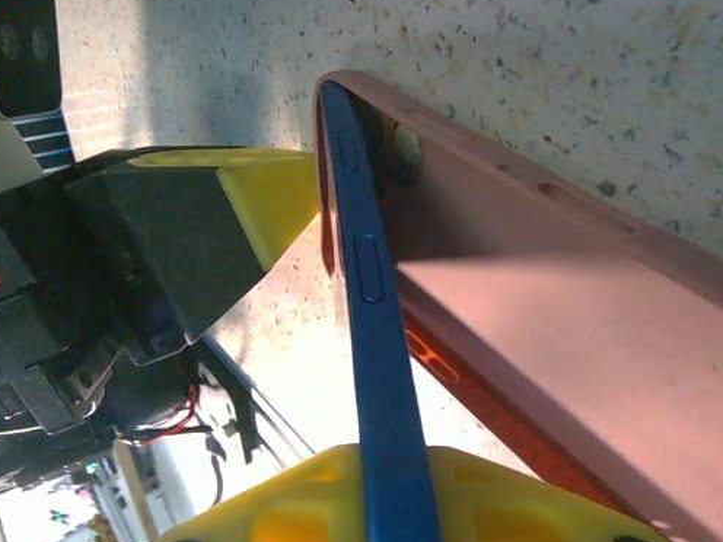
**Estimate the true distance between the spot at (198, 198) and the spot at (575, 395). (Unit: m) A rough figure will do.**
0.12m

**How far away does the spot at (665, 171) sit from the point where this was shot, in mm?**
102mm

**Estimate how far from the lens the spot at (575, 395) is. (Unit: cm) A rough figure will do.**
13cm

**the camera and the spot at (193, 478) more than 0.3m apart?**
Yep

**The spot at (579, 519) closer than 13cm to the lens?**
Yep

